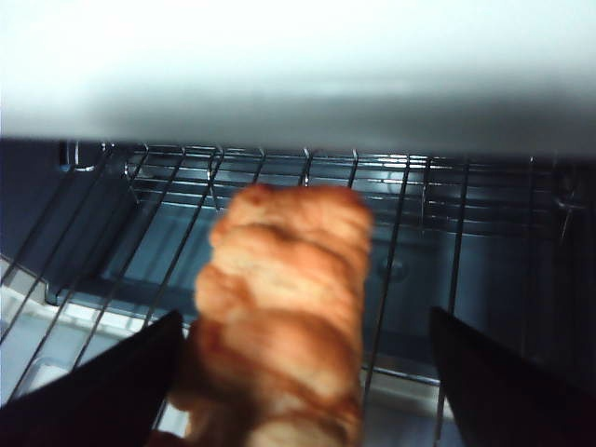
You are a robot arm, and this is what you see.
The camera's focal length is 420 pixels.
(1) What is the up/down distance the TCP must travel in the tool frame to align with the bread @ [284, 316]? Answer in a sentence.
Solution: Relative to where the jaws point in the wrist view, the bread @ [284, 316] is 7 millimetres up.
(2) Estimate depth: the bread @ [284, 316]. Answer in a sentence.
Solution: The estimated depth of the bread @ [284, 316] from the camera is 114 millimetres.
